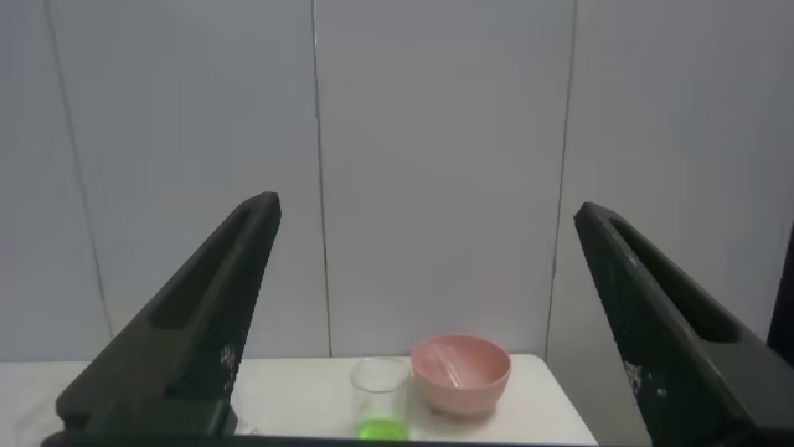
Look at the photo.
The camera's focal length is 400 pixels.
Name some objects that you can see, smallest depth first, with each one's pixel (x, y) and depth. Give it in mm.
clear cup: [380, 402], 515 mm
pink bowl: [491, 363], 638 mm

